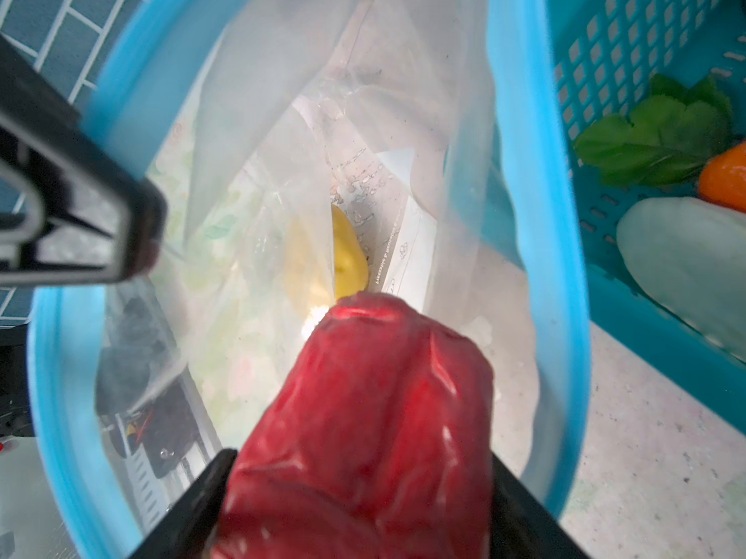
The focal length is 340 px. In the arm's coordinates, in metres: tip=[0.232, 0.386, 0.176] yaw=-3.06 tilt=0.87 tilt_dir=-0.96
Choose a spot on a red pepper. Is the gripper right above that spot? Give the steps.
Red pepper: pixel (369, 398)
Spot straight below the gripper: (344, 465)
Offset right in the picture: about 0.019 m
Offset up in the picture: about 0.019 m
Picture right, in the arm's axes = (cos(yaw), sin(yaw)) = (cos(-3.06), sin(-3.06)) = (-0.997, -0.082)
Picture up, in the arm's axes = (-sin(yaw), cos(yaw)) = (0.082, -0.997)
Move = offset right * picture right + offset up * picture up = 0.019 * (-0.997, -0.082) + 0.019 * (0.082, -0.997) = (-0.017, -0.021) m
Target = tip + move = (0.232, 0.386) + (-0.017, -0.021) = (0.215, 0.365) m
Distance to move = sqrt((-0.017)^2 + (-0.021)^2) = 0.027 m
Lined up (within 0.02 m)? 0.027 >= 0.02, so no
